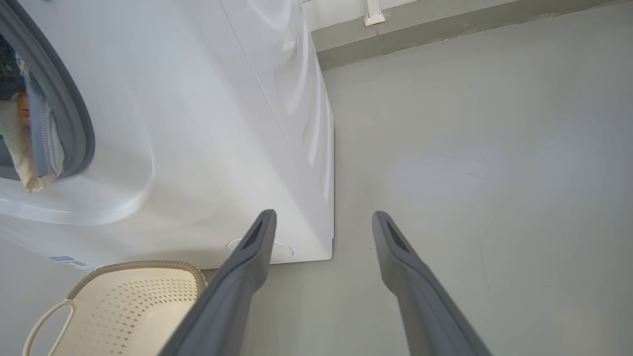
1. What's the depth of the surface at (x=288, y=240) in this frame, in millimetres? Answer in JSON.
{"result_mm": 364}
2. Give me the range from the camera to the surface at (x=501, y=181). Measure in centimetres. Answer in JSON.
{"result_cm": 42.7}
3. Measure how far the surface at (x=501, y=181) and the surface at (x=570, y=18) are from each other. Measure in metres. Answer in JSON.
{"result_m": 0.672}
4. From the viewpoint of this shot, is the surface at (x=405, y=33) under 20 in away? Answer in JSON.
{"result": false}
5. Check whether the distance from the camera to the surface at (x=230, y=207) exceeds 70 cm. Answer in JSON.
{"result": false}
